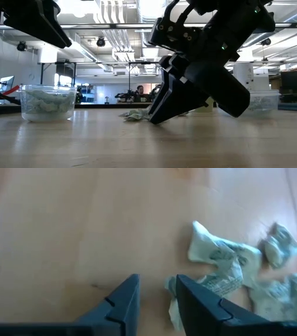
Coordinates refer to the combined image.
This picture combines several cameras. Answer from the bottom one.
> Quick one: depth of the surface at (x=72, y=196)?
11.3 centimeters.
> Quick one: depth of the crumpled packet at (x=228, y=272)?
12.6 centimeters.
> Quick one: depth of the surface at (x=38, y=263)?
9.6 centimeters.
> Quick one: depth of the surface at (x=38, y=238)?
9.9 centimeters.
> Quick one: depth of the surface at (x=264, y=314)?
13.2 centimeters.
> Quick one: depth of the surface at (x=23, y=243)?
9.6 centimeters.
> How much distance separates the camera from the surface at (x=213, y=281)?
12.0 centimeters.
